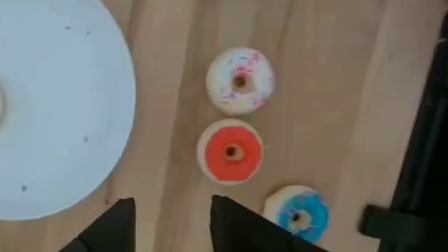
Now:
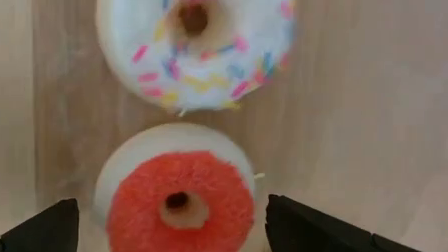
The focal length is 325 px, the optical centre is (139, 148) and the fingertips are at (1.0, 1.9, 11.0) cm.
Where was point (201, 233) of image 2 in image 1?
[240, 161]
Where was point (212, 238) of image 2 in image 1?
[244, 163]
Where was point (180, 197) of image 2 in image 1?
[232, 148]
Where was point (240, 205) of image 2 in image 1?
[256, 150]
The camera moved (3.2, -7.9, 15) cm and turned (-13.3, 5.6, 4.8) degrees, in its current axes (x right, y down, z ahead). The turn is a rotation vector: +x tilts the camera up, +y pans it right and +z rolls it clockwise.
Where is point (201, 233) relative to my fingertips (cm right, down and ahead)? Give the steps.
Match in image 1: (240, 161)
Lens distortion: small
With the camera's turn undone = (240, 161) rotated by (13.3, -5.6, -4.8) degrees = (205, 78)
Shift in y = 78 − 233 = -155 px
Pixels from centre = 78 − 148 = -70 px
Depth = (focal length × move down − pixels from centre × move ahead) / shift = (325 × (-7.9) − (-70) × 15) / (-155) = (-2567.5 − (-1050)) / (-155) = -1517.5 / (-155) = 9.8 cm
Right of the camera = (x − centre x) × depth / focal length = (201 − 139) × 9.8 / 325 = 1.9 cm
Down from the camera = (y − centre y) × depth / focal length = (233 − 148) × 9.8 / 325 = 2.6 cm
From the fingertips = (right, down, depth) − fingertips = (1.9, 2.6, 9.8) − (1.0, 1.9, 11.0) = (0.9, 0.7, -1.2) cm
Would closing now pinch that exact spot? yes
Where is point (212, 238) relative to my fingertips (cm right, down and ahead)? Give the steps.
Match in image 1: (244, 163)
Lens distortion: small
With the camera's turn undone = (244, 163) rotated by (13.3, -5.6, -4.8) degrees = (209, 80)
Shift in y = 80 − 238 = -158 px
Pixels from centre = 80 − 148 = -68 px
Depth = (focal length × move down − pixels from centre × move ahead) / shift = (325 × (-7.9) − (-68) × 15) / (-158) = (-2567.5 − (-1020)) / (-158) = -1547.5 / (-158) = 9.8 cm
Right of the camera = (x − centre x) × depth / focal length = (212 − 139) × 9.8 / 325 = 2.2 cm
Down from the camera = (y − centre y) × depth / focal length = (238 − 148) × 9.8 / 325 = 2.7 cm
From the fingertips = (right, down, depth) − fingertips = (2.2, 2.7, 9.8) − (1.0, 1.9, 11.0) = (1.2, 0.8, -1.2) cm
Would closing now pinch that exact spot? yes
